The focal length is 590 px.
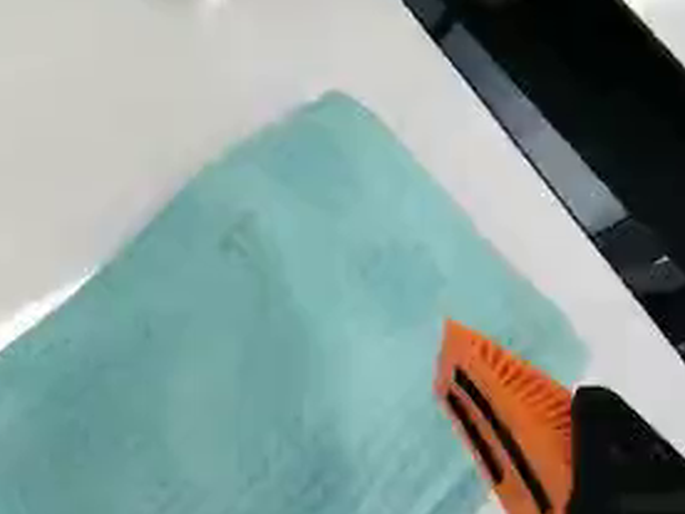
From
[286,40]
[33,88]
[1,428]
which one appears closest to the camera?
[1,428]

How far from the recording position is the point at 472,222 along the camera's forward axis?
0.890 ft

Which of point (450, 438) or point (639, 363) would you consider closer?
point (450, 438)

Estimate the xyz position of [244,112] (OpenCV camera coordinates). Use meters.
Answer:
(-0.046, -0.068, 0.272)

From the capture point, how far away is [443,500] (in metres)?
0.250

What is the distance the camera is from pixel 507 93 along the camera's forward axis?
33.1 centimetres

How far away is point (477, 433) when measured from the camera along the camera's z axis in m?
0.173

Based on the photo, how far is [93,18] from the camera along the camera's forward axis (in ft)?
0.863

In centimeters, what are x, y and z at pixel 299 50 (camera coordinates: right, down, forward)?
(-2.1, -10.0, 28.4)

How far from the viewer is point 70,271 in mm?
240

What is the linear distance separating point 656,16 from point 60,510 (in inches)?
13.90

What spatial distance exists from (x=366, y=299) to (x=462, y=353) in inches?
3.06

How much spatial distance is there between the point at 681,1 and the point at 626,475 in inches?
11.31

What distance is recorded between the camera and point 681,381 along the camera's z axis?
29.3 cm

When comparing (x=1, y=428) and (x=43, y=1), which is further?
(x=43, y=1)

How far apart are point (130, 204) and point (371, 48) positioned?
0.139 meters

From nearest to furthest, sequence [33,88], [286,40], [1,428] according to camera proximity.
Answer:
[1,428], [33,88], [286,40]

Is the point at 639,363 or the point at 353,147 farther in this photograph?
the point at 639,363

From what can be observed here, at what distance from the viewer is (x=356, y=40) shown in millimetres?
292

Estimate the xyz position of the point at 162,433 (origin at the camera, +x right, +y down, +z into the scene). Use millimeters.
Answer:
(-70, 69, 229)

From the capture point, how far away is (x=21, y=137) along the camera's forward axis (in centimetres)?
24.5

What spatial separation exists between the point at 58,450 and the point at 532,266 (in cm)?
21.4

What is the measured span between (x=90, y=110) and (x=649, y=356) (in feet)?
0.875
